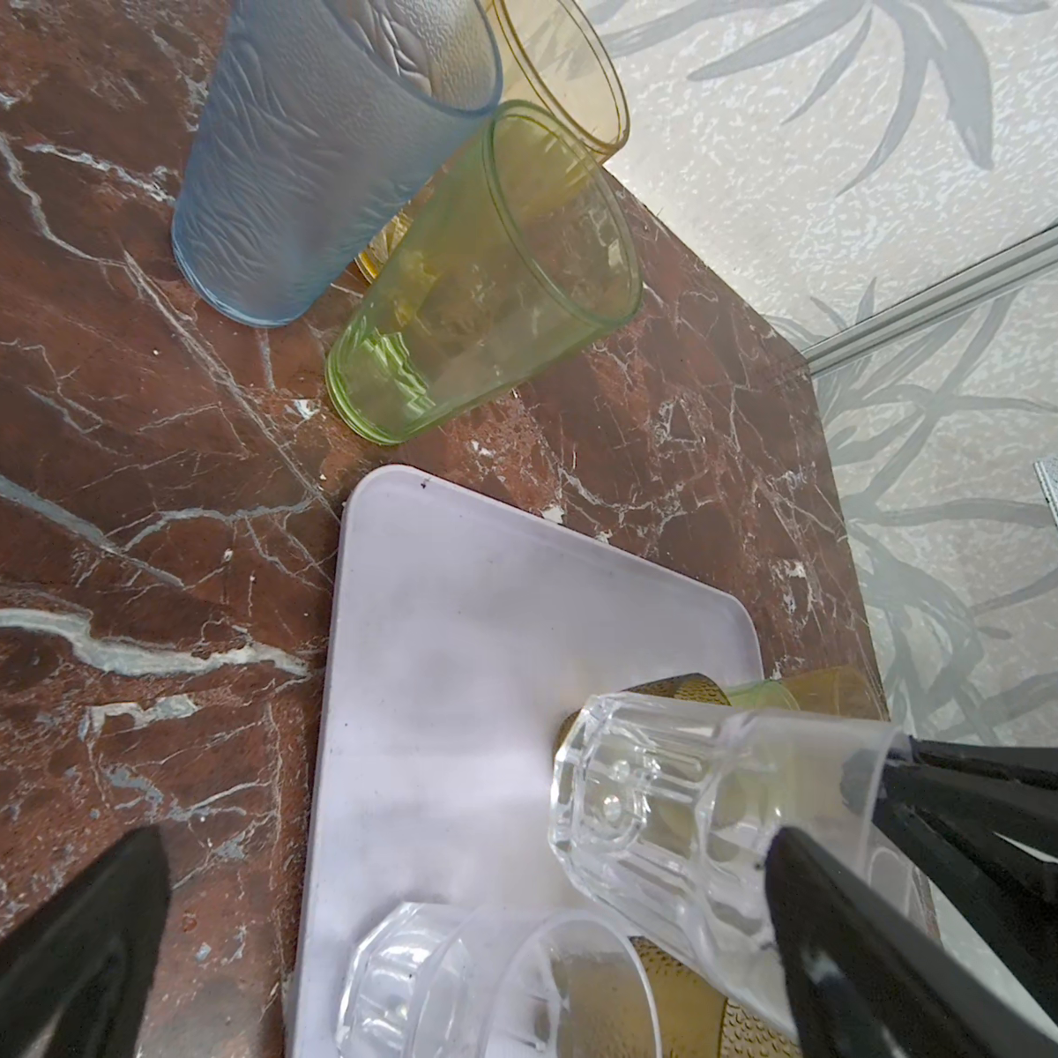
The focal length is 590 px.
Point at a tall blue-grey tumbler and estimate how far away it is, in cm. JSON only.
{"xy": [354, 90], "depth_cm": 17.3}
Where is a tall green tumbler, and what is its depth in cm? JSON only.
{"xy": [507, 280], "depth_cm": 20.1}
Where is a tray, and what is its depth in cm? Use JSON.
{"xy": [495, 614], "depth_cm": 32.6}
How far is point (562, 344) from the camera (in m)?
0.221
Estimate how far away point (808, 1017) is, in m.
0.085
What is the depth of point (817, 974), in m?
0.084
